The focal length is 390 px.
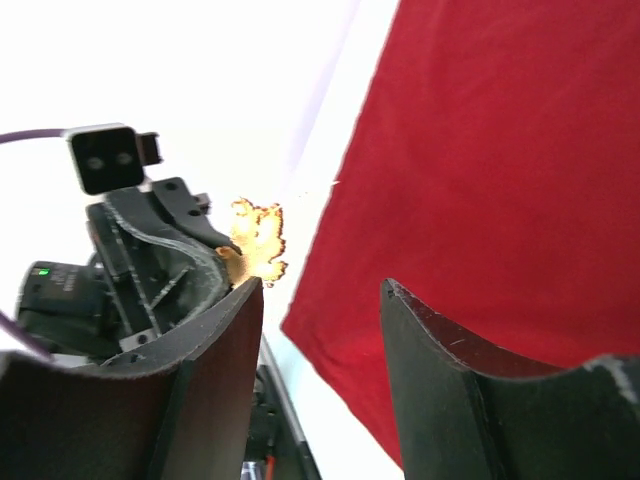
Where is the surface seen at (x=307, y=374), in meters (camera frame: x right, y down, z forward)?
(-0.020, 0.154, 0.457)

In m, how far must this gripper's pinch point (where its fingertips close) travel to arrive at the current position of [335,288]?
0.300

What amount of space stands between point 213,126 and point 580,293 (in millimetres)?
547

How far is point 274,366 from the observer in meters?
0.541

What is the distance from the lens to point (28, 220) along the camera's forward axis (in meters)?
0.565

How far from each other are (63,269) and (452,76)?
361mm

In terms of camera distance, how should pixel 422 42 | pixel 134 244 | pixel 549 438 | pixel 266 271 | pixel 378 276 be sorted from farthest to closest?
pixel 422 42 → pixel 378 276 → pixel 134 244 → pixel 266 271 → pixel 549 438

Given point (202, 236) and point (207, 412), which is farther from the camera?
point (202, 236)

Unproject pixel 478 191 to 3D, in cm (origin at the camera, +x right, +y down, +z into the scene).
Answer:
(11.6, -3.9, 29.3)

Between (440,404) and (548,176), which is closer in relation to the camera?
(440,404)

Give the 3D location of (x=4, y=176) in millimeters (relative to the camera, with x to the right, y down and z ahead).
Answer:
(-445, -92, 538)

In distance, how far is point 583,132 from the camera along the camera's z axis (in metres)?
0.232

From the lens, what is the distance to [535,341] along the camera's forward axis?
0.225m

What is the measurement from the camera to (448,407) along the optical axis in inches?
2.61

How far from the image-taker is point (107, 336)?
0.952ft

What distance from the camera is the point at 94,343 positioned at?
286 millimetres

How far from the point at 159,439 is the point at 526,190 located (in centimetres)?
26.1

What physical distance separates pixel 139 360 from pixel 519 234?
0.243m

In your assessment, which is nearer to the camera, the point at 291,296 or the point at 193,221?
the point at 193,221

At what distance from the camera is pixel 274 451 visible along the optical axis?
45.7cm

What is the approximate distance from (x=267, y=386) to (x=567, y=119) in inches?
17.68

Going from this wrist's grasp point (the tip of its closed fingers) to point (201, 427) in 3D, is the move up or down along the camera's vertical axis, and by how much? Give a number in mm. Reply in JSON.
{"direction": "down", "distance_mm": 18}

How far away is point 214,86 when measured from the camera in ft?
1.930

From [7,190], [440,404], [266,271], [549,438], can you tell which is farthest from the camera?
[7,190]

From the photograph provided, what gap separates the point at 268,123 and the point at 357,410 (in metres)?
0.462

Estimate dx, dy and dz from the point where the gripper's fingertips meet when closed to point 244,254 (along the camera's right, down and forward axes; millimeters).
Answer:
(-33, -12, 18)

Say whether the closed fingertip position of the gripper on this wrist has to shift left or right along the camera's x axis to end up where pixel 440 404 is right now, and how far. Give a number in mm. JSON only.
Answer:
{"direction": "right", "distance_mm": 22}
